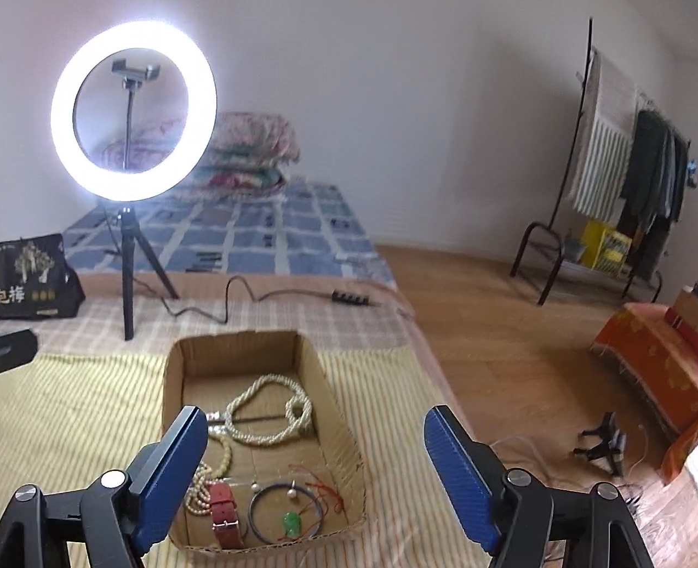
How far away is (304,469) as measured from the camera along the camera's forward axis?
1.026 feet

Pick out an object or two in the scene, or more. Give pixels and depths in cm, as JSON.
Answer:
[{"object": "box", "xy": [175, 383], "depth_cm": 34.3}]

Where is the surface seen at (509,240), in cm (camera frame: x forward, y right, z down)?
(201.5, 104.3, -30.1)

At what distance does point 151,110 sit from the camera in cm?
124.5

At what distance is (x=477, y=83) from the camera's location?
1.506m

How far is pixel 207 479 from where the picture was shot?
27.2 cm

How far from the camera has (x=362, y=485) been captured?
0.843 feet

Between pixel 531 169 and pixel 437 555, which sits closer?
pixel 437 555

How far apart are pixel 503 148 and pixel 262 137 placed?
4.550 feet

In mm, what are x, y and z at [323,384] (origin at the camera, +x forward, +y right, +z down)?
(360, -27, 110)

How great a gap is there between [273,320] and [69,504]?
19.63 inches

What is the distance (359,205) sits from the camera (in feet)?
5.837

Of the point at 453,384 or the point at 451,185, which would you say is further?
the point at 451,185

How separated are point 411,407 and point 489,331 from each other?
0.989 metres

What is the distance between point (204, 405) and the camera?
1.165 feet

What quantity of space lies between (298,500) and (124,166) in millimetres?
479

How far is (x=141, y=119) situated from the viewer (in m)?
1.242

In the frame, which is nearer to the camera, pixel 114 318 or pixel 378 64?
pixel 114 318
